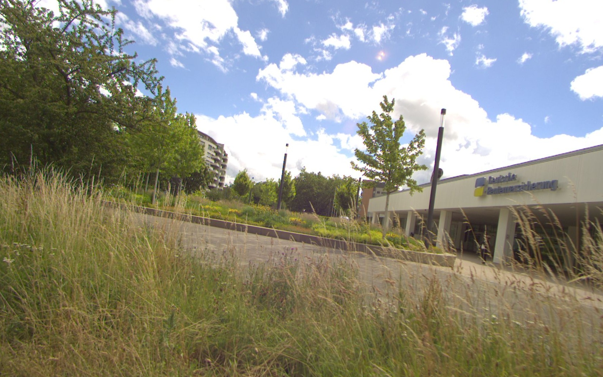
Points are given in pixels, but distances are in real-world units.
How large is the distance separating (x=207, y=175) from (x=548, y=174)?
58.7m

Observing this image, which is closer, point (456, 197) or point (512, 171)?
point (512, 171)

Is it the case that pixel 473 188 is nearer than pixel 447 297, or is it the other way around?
pixel 447 297

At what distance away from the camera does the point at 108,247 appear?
426 centimetres

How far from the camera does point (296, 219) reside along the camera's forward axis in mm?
21993

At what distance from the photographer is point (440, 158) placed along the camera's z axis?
15385mm

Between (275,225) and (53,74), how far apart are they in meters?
9.70

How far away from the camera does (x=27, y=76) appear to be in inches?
366

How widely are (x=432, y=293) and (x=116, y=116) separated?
10045 millimetres

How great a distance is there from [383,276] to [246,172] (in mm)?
42614

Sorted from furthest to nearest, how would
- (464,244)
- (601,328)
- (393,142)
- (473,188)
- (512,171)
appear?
(464,244)
(473,188)
(512,171)
(393,142)
(601,328)

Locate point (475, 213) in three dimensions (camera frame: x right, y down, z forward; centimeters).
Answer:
(1518, 210, 3109)

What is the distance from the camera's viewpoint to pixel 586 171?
1631 centimetres

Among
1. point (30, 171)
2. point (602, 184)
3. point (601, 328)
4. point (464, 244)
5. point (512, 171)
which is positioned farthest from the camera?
point (464, 244)

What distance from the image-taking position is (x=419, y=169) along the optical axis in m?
15.6

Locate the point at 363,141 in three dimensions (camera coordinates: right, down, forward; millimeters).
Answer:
(2664, -1926, 15414)

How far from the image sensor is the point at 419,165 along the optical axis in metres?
15.4

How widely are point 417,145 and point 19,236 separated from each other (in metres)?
13.5

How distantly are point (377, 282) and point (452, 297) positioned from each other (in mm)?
1509

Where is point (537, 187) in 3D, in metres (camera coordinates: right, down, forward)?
(12.57, -0.05, 19.14)

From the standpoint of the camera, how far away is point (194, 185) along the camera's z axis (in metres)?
66.0

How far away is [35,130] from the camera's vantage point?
385 inches

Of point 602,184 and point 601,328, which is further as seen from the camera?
point 602,184
